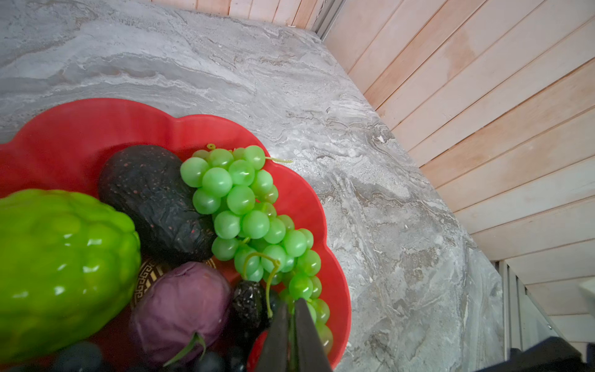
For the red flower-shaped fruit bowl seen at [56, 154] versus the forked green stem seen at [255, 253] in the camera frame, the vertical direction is up.
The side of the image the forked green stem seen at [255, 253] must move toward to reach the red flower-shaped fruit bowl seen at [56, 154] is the left.
